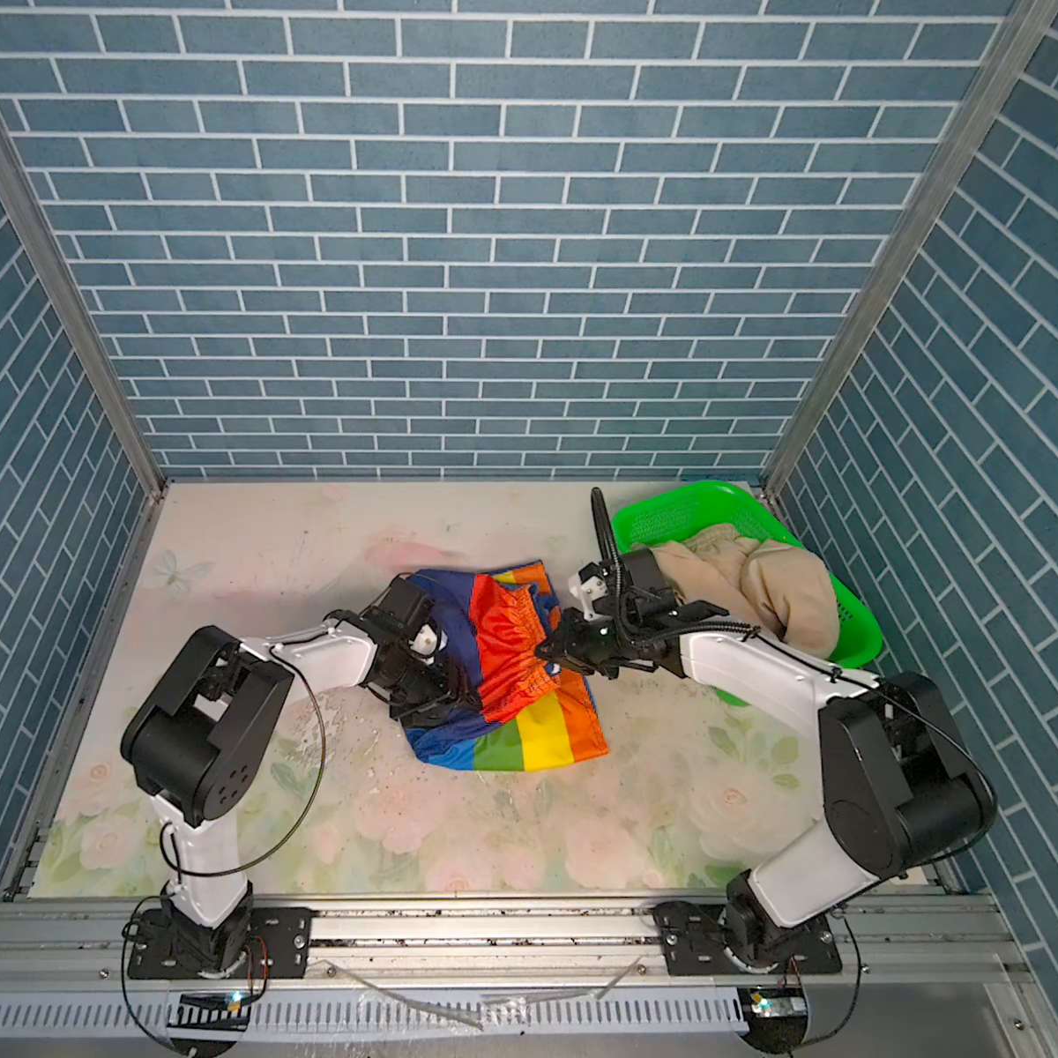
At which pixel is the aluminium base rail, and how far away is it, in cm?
(972, 943), 76.5 cm
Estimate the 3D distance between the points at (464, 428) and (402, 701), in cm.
55.3
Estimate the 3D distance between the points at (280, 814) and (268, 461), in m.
0.66
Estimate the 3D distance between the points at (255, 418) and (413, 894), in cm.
81.7
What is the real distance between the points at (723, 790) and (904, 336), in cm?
70.1
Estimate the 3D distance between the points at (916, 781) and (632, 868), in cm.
43.4
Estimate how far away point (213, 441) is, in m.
1.22
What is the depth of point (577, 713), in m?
0.92
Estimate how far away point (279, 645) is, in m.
0.56
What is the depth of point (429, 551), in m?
1.14
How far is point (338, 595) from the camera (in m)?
1.09
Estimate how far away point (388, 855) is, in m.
0.82
